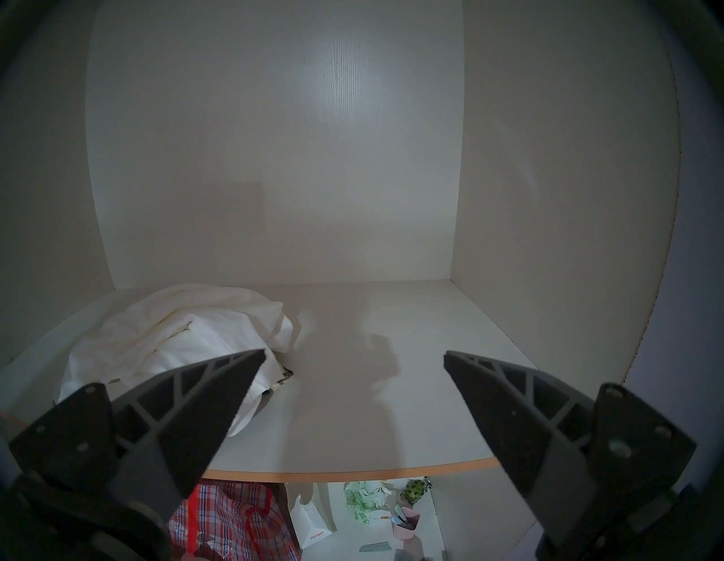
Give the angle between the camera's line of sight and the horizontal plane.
21°

